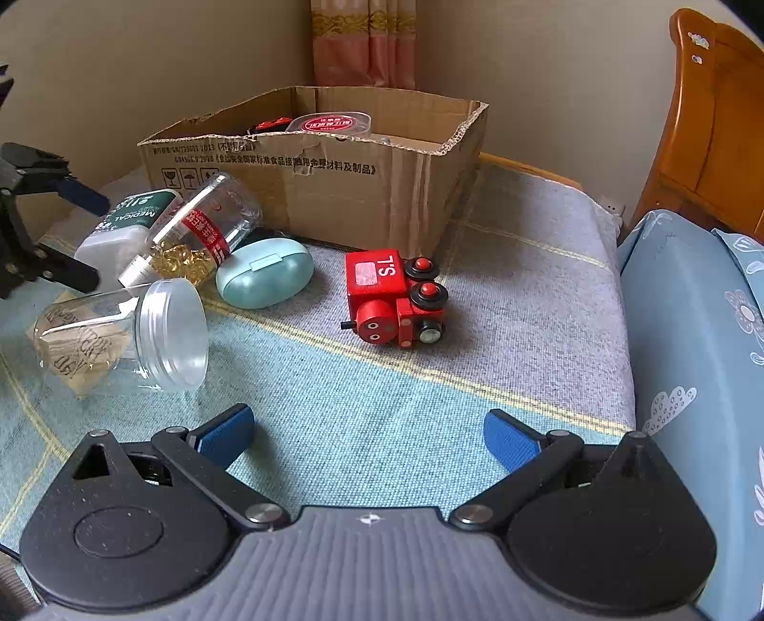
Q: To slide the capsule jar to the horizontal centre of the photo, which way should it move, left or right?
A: right
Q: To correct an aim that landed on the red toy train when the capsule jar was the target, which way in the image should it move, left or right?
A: left
